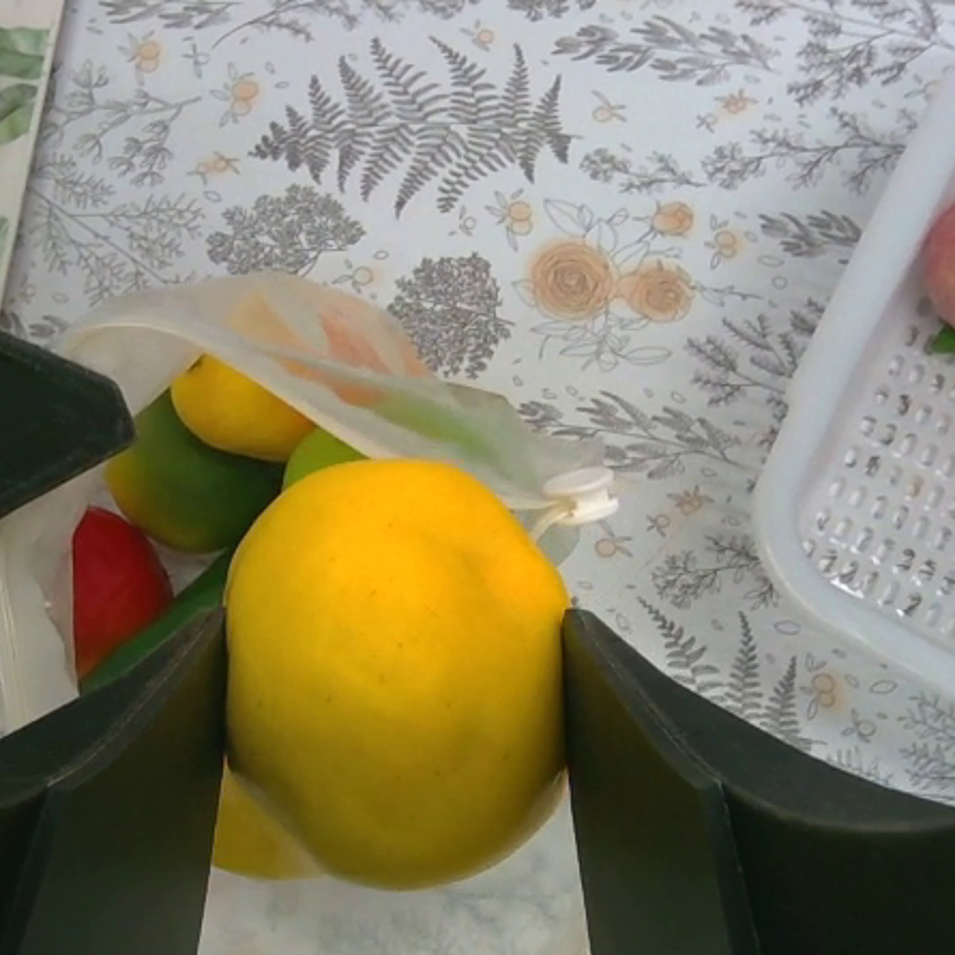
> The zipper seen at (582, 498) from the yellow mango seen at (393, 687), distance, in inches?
3.1 in
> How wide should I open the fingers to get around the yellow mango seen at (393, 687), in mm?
52 mm
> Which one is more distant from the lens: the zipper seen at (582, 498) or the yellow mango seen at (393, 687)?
The zipper
